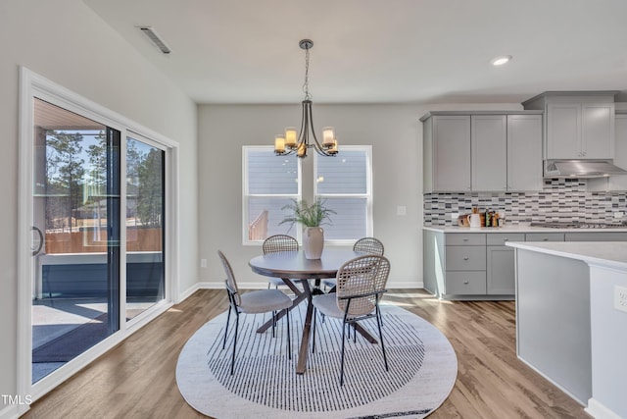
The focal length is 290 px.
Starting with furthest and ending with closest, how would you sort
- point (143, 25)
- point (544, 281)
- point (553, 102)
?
point (553, 102)
point (143, 25)
point (544, 281)

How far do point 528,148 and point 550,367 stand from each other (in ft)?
10.1

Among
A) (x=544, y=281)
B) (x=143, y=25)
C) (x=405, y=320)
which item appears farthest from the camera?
(x=405, y=320)

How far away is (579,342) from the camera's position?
5.81ft

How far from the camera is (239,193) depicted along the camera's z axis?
4340mm

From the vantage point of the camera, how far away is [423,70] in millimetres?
3260

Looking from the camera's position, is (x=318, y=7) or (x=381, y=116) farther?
(x=381, y=116)

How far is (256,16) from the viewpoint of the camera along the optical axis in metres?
2.29

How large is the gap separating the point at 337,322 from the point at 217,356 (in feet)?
4.08

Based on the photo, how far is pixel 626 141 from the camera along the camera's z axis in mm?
3992

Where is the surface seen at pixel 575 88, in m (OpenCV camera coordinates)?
(3.39, -1.56, 3.79)

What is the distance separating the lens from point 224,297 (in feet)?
12.7

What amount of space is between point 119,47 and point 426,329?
12.6 feet

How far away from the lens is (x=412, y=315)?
3.24 metres

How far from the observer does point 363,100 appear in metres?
4.18

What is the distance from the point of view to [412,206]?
4363mm

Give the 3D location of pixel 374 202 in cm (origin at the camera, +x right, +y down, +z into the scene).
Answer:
(91, -10, 434)

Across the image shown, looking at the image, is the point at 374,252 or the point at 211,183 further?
the point at 211,183

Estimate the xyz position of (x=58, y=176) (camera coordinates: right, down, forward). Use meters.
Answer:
(-1.78, -0.23, 2.05)

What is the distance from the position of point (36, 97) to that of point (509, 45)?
380 cm

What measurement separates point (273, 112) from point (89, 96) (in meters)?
2.44

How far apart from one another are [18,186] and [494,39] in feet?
12.3

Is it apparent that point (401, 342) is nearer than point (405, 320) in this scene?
Yes
